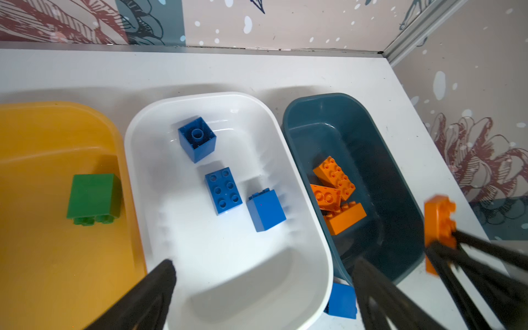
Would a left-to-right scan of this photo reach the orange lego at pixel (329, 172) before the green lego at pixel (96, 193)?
No
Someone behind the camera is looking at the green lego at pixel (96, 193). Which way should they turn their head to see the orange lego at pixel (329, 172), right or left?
Right
